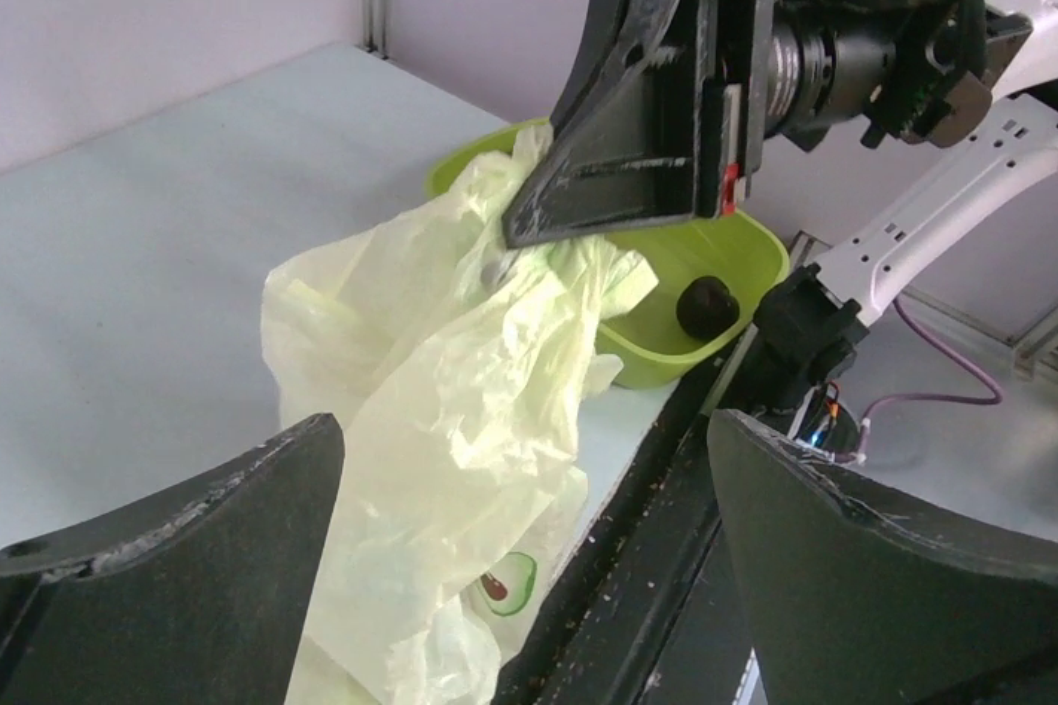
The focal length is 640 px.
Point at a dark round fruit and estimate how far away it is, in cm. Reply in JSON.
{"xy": [707, 310], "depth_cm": 65.3}
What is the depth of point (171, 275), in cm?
62.5
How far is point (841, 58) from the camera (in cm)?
26.8
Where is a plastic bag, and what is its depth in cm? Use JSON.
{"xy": [430, 329], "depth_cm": 23.4}
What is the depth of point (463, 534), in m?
0.222
